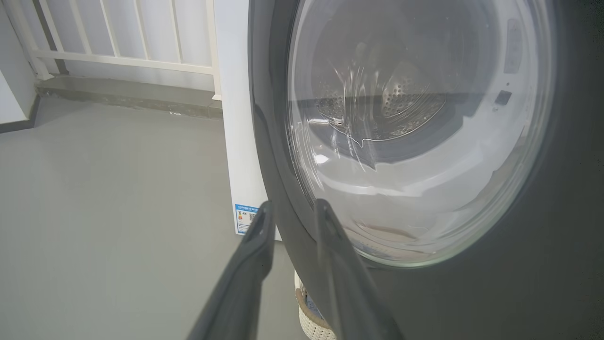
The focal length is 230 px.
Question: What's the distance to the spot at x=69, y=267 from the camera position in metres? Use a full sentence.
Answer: The estimated depth of the spot at x=69, y=267 from the camera is 0.500 metres.

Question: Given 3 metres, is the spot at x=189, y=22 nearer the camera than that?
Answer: yes

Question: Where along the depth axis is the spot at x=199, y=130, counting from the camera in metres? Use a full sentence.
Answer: The image puts the spot at x=199, y=130 at a depth of 1.097 metres.

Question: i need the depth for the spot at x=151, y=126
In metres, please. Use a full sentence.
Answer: Seen from the camera, the spot at x=151, y=126 lies at a depth of 1.078 metres.

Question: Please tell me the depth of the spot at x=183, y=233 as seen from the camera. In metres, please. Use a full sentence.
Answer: From the lens, the spot at x=183, y=233 is about 0.612 metres away.

